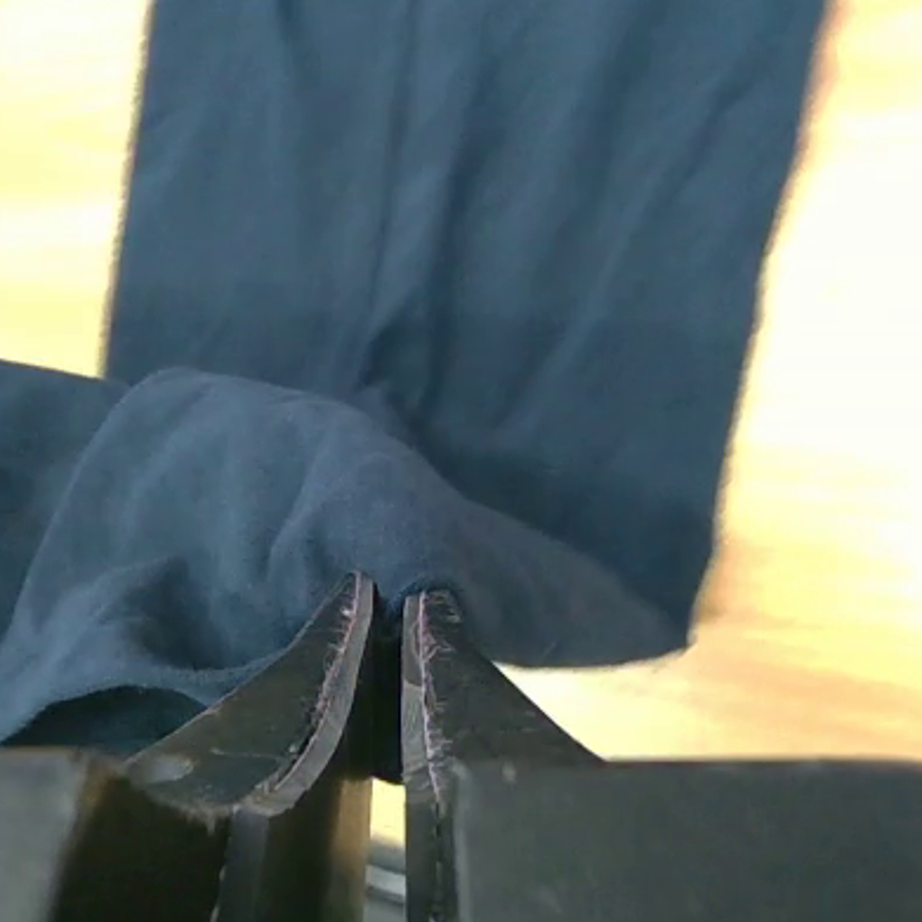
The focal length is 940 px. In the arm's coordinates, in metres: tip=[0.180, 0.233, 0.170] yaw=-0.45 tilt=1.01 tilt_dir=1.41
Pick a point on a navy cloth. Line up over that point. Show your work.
Navy cloth: pixel (465, 149)
Going straight down, the gripper lands at: (608, 571)
Error right in the image: about -0.041 m
Error up in the image: about 0.136 m
Image right, in the arm's axes = (cos(yaw), sin(yaw)) = (cos(-0.45), sin(-0.45)) = (0.900, -0.435)
Image up, in the arm's axes = (-sin(yaw), cos(yaw)) = (0.435, 0.900)
Move = error right * image right + error up * image up = -0.041 * (0.900, -0.435) + 0.136 * (0.435, 0.900) = (0.022, 0.140) m
New position = tip + move = (0.180, 0.233) + (0.022, 0.140) = (0.202, 0.373) m
Length of the move = sqrt(0.022^2 + 0.140^2) = 0.142 m
Lined up before moving (within 0.02 m)? 0.142 >= 0.02, so no
